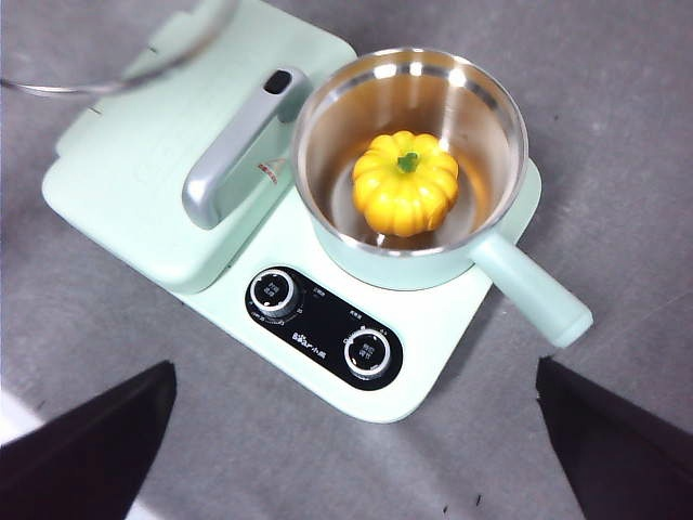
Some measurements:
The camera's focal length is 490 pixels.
Prompt: Measure the straight-line distance from the spot at [648, 99] to the spot at [462, 421]. Report lengths in millimeters.
Response: 361

Prompt: I'd like the distance from the camera to the spot at [648, 99]. Report lengths in millimeters.
Response: 481

Prompt: The spot at [462, 421] is less than 200 millimetres from camera, true?
Response: No

Prompt: 200 millimetres: is the spot at [251, 160] farther than that from the camera?
Response: Yes

Prompt: Report the depth value at the spot at [317, 176]. Report lengths in millimeters.
Response: 352

Prompt: Which is at less depth: the spot at [173, 325] or the spot at [409, 399]?
Response: spot at [409, 399]

